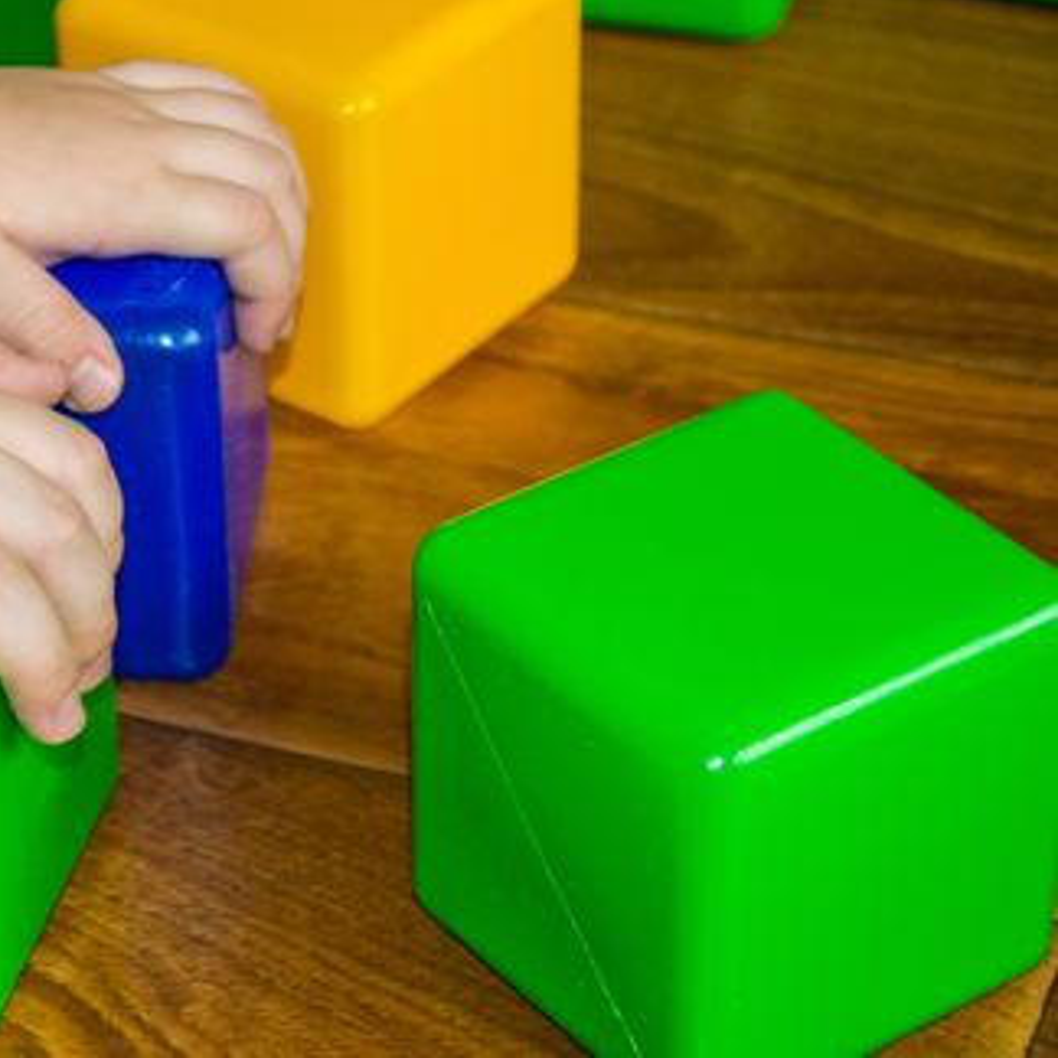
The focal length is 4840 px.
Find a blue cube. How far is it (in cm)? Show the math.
Location: (171, 452)
Endpoints: (132, 259), (213, 671)
Size in the image = √((213 - 132)² + (671 - 259)²) = 420 px
True size ≈ 7.1 cm
Distance = focal length · true size / size in the image = 4840 · 7.1 / 420 = 81.8 cm
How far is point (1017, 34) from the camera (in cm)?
102.4
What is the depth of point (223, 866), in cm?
80.2
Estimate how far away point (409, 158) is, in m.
0.875
